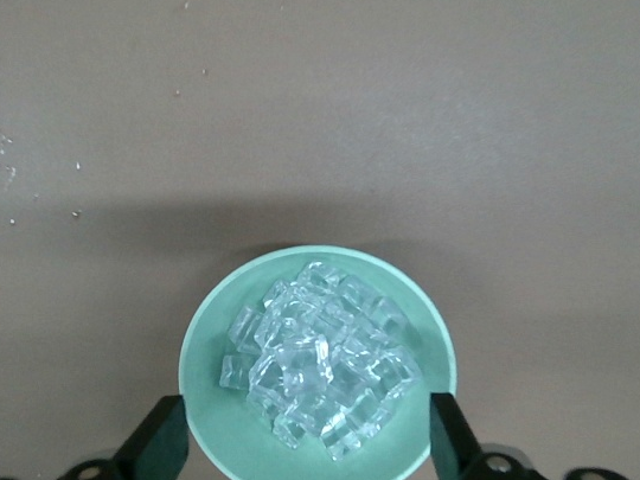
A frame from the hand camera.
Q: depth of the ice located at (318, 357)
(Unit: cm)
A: 25.0
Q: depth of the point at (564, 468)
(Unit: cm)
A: 28.1
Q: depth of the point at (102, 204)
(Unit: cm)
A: 26.8
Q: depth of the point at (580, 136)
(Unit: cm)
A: 25.4
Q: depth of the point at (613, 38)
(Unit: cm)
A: 24.7
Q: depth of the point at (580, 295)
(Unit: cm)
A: 26.6
